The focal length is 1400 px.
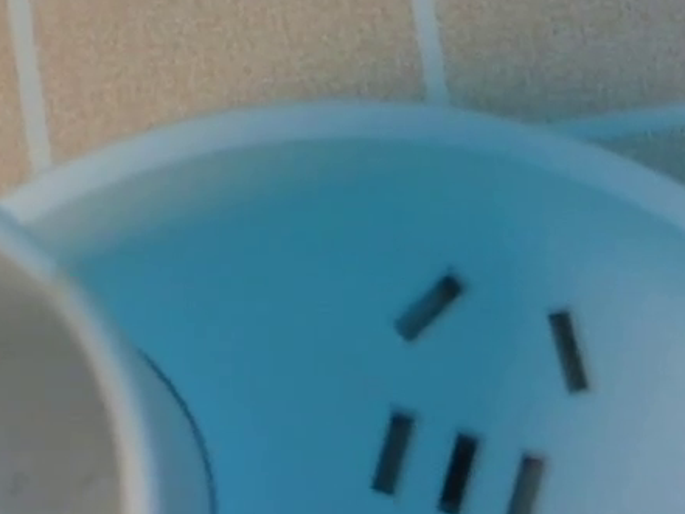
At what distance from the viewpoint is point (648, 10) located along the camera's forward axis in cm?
16.8

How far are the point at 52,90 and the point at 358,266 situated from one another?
52 mm

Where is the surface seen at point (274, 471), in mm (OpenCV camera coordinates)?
(-6, 20, 130)

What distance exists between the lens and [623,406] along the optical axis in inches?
5.15

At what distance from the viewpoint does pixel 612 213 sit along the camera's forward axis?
0.136m

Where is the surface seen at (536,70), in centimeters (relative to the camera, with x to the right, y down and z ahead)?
(2.3, -2.2, 16.7)

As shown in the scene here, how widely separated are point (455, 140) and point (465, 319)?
0.059 ft

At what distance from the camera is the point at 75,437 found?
12.9 cm

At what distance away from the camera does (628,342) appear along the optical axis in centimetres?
13.2

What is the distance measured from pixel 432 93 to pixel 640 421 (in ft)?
0.172

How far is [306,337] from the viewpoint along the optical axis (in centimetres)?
13.2

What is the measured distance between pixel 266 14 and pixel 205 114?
14 millimetres

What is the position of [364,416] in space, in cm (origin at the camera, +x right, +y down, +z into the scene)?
(0.2, 1.5, 13.1)

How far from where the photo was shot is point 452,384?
13.1 cm

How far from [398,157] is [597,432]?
1.27 inches

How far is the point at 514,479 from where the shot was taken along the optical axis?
0.130 metres

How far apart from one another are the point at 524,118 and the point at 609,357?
43mm

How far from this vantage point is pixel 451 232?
13.4 centimetres
